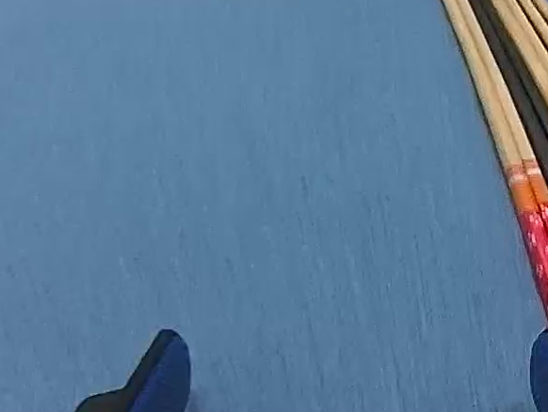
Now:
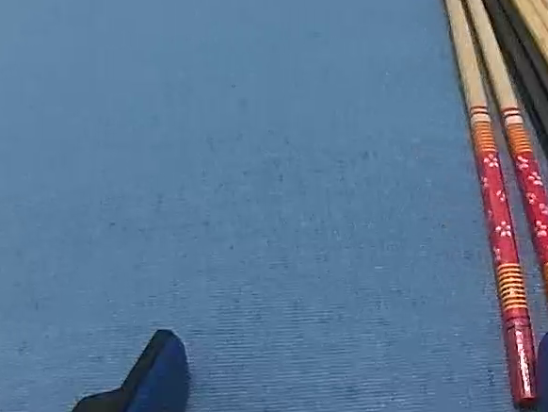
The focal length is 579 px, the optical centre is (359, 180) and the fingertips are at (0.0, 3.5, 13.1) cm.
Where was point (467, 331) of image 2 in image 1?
[474, 368]
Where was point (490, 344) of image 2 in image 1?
[496, 380]
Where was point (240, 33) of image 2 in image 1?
[256, 73]
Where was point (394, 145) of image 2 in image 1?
[403, 186]
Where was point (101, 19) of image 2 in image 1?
[120, 53]
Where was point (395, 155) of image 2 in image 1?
[404, 195]
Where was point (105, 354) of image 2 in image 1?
[113, 367]
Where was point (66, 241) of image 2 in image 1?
[78, 260]
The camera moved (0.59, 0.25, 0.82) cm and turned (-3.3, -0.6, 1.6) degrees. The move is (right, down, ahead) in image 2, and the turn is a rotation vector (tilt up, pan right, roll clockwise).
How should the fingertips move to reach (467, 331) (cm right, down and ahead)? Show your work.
Match in image 1: (474, 368)
Lens distortion: too large to triangulate
Estimated depth ~ 12.7 cm
Right of the camera ~ 2.5 cm
Down from the camera ~ 3.4 cm
Offset = (right, down, depth) - fingertips = (2.5, 3.4, 12.7) - (0.0, 3.5, 13.1) = (2.5, -0.1, -0.4) cm
Between the fingers? maybe
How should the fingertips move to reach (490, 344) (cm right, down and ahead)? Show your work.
Match in image 1: (496, 380)
Lens distortion: too large to triangulate
Estimated depth ~ 12.5 cm
Right of the camera ~ 3.0 cm
Down from the camera ~ 3.7 cm
Offset = (right, down, depth) - fingertips = (3.0, 3.7, 12.5) - (0.0, 3.5, 13.1) = (3.0, 0.2, -0.6) cm
Between the fingers? maybe
